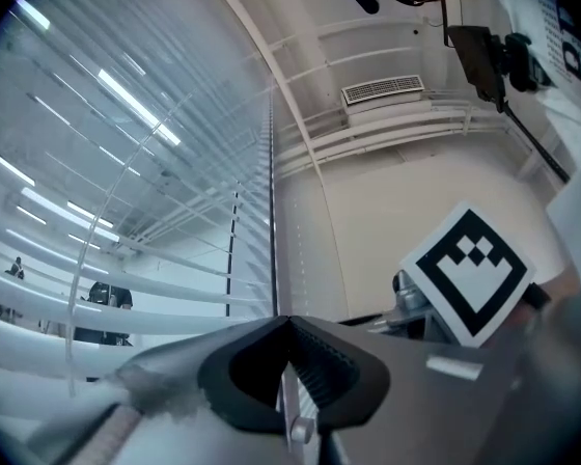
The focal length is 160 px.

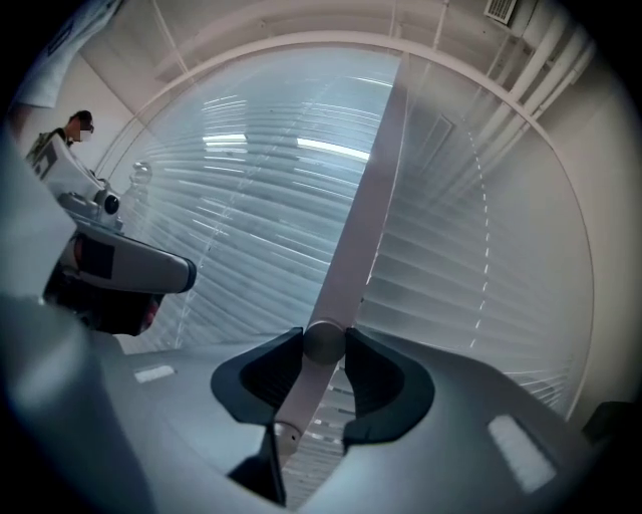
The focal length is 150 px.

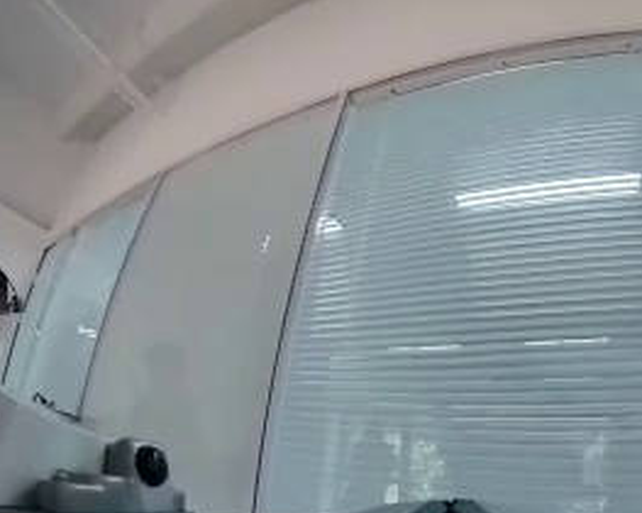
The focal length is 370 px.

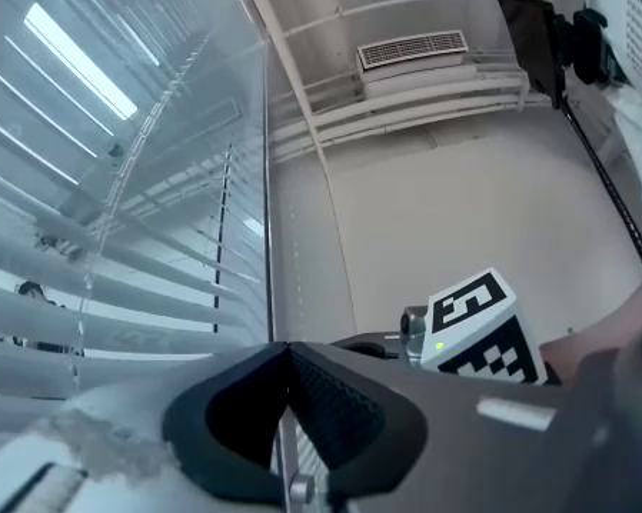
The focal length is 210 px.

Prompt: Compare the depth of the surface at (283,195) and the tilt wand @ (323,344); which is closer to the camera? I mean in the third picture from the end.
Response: tilt wand @ (323,344)

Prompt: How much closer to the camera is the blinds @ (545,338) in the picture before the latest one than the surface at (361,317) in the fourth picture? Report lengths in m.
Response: 0.93

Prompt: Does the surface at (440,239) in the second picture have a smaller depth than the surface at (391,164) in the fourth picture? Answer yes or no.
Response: Yes

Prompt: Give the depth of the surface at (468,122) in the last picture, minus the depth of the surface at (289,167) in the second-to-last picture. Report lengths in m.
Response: 0.68

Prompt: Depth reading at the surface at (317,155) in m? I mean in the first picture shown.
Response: 1.66

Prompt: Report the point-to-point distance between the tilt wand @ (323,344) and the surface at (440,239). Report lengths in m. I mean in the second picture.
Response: 0.16

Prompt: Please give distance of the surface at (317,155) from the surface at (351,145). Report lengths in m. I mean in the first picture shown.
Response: 0.40

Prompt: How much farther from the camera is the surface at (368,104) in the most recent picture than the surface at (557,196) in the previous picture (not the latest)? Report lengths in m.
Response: 0.81

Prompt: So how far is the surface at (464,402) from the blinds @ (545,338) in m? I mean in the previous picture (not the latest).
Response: 0.19

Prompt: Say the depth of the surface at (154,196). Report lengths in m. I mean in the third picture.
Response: 1.81

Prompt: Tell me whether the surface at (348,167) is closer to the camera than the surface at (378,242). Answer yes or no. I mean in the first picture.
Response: No

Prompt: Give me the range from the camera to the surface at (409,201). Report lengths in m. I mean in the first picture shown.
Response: 1.48

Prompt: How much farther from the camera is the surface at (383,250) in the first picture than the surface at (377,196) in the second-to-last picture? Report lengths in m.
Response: 0.43

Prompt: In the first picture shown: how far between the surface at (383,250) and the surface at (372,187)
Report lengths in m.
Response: 0.78

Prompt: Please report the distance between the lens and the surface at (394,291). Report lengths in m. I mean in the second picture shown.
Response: 0.14

